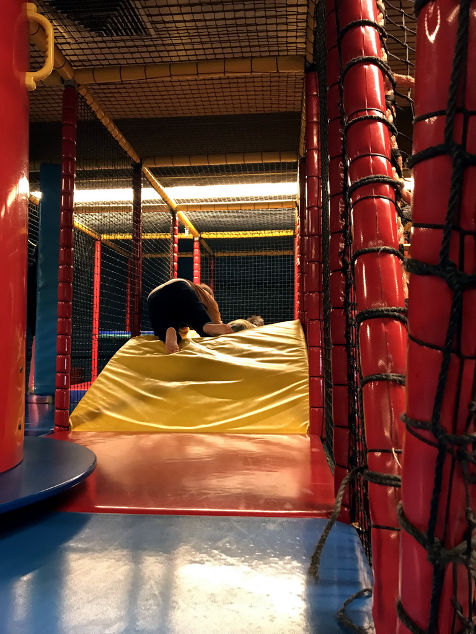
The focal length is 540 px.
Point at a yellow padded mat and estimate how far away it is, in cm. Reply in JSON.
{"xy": [204, 386], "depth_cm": 281.1}
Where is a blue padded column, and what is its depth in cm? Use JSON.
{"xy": [46, 282], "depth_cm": 416.5}
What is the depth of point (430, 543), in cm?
113.3
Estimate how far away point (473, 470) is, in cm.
114.4
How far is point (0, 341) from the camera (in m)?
1.810
